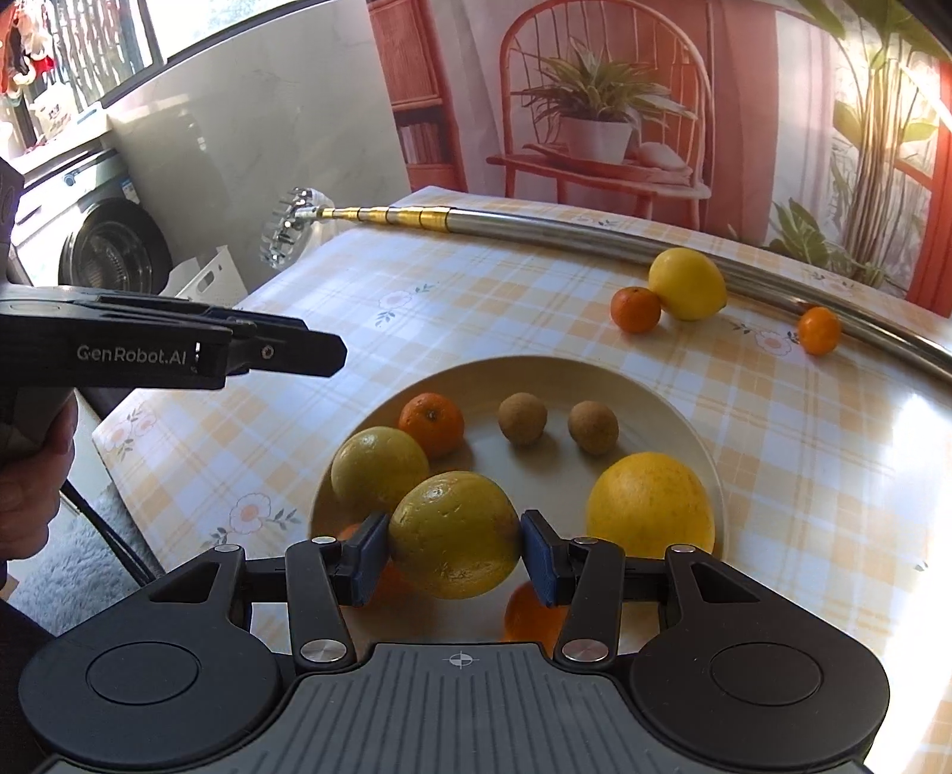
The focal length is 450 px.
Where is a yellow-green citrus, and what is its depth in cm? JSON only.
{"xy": [456, 533], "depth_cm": 11.9}
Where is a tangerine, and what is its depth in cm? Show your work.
Pixel: (432, 420)
Opposite edges: (410, 399), (458, 447)
Size in pixels = √((458 - 410)² + (447 - 399)²) = 68 px
Physical size ≈ 3.7 cm
Distance = focal length · physical size / size in pixels = 450 · 3.7 / 68 = 24.5 cm
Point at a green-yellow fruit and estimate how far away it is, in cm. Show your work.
Pixel: (378, 468)
Opposite edges: (339, 505), (410, 437)
Size in pixels = √((410 - 339)² + (505 - 437)²) = 98 px
Physical size ≈ 4.8 cm
Distance = focal length · physical size / size in pixels = 450 · 4.8 / 98 = 22.0 cm
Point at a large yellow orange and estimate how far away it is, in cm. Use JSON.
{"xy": [649, 506], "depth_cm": 15.3}
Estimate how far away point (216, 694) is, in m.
0.044
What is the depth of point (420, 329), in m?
0.354
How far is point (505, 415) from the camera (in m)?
0.240
